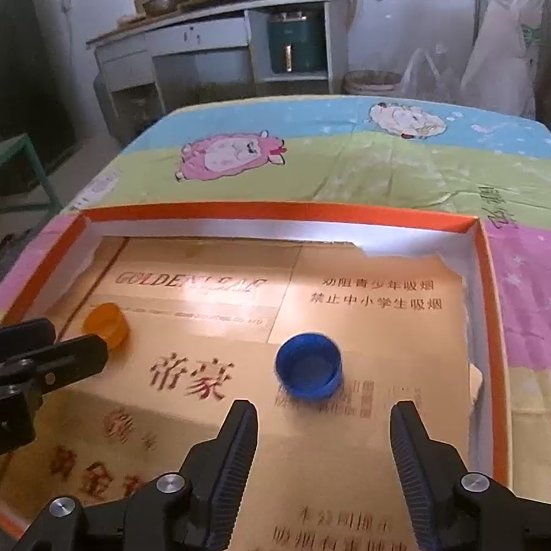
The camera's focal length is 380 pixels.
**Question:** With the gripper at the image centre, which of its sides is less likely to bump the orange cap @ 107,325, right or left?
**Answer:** Right.

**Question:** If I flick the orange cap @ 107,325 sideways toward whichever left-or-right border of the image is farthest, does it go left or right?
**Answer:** Right.

